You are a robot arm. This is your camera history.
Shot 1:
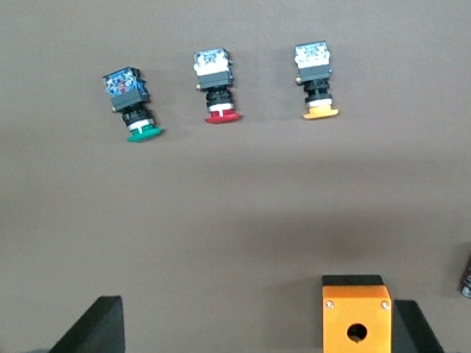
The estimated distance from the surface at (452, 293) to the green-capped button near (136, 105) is 0.43 metres.
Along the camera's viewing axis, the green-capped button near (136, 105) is 0.52 metres out.
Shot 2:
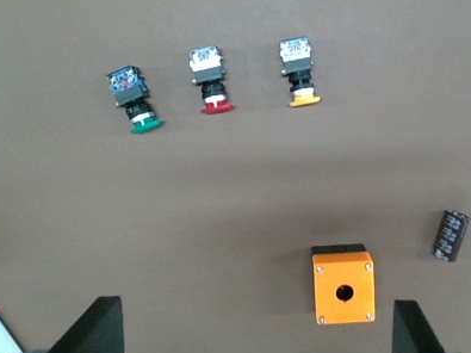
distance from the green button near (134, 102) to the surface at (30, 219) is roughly 0.22 metres
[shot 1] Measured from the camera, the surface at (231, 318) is 0.58 metres away.
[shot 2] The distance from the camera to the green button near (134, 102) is 0.58 metres.
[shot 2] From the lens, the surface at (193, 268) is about 0.64 metres away.
